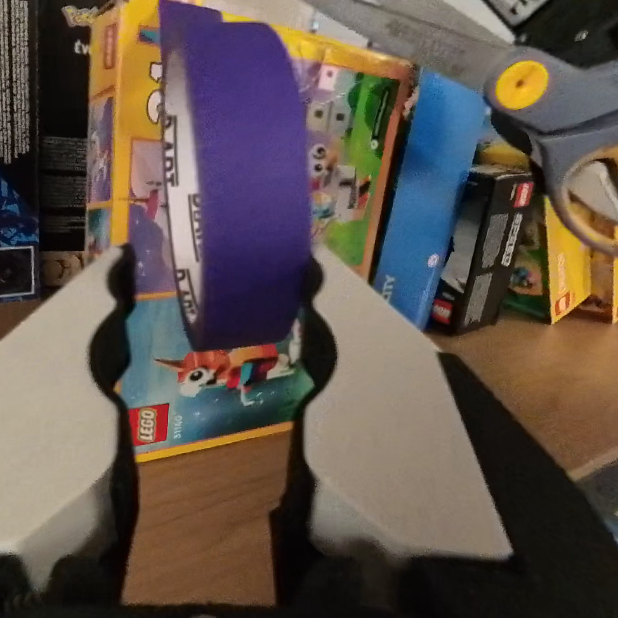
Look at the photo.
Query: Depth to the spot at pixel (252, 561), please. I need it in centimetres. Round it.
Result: Approx. 20 centimetres
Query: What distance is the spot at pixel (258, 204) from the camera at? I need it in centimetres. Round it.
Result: Approx. 11 centimetres
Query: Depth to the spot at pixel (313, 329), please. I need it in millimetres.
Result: Approx. 104 millimetres
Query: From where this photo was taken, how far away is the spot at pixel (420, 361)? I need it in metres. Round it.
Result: Approx. 0.10 metres
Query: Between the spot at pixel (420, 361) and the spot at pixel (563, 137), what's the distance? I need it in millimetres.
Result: Approx. 158 millimetres
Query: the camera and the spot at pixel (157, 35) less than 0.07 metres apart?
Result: No
